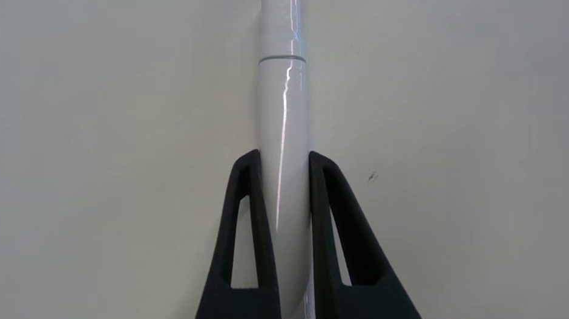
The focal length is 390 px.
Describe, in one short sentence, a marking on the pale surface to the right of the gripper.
There is a small dark speck or scuff on the surface.
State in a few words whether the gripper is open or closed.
Closed around an object
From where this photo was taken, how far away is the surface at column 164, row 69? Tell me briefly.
14.6cm, roughly.
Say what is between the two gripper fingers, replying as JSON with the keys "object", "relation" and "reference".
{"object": "white cylindrical pen-like object", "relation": "between", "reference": "two black gripper fingers"}
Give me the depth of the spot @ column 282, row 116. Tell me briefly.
About 12.0cm.
